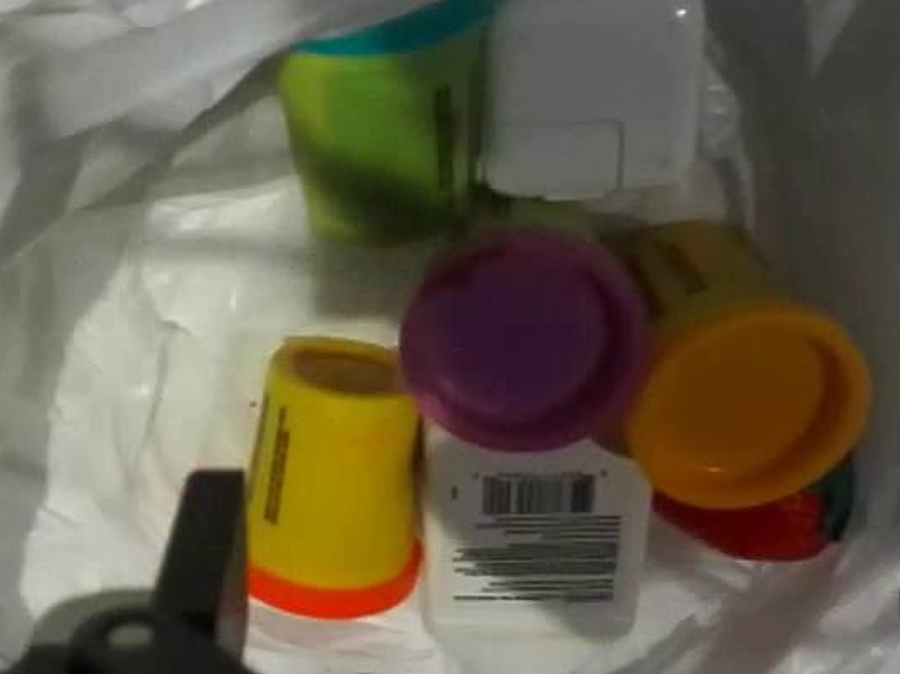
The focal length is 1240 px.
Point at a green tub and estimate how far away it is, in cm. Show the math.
Location: (383, 135)
Opposite edges: (294, 160), (487, 104)
Span in pixels = sqrt((487 - 294)**2 + (160 - 104)**2) = 201 px
True span ~ 4.1 cm
Distance = focal length * true span / span in pixels = 1240 * 4.1 / 201 = 25.3 cm
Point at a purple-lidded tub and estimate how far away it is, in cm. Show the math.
Location: (528, 339)
Opposite edges: (402, 363), (647, 317)
Span in pixels = sqrt((647 - 402)**2 + (363 - 317)**2) = 249 px
True span ~ 5.1 cm
Distance = focal length * true span / span in pixels = 1240 * 5.1 / 249 = 25.4 cm
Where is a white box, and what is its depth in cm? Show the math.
Location: (599, 86)
Opposite edges: (489, 89), (703, 101)
Span in pixels = sqrt((703 - 489)**2 + (101 - 89)**2) = 214 px
True span ~ 4.4 cm
Distance = focal length * true span / span in pixels = 1240 * 4.4 / 214 = 25.5 cm
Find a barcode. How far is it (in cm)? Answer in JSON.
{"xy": [540, 497], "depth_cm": 29.7}
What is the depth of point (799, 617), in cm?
30.1
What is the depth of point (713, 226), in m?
0.291
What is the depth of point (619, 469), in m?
0.292
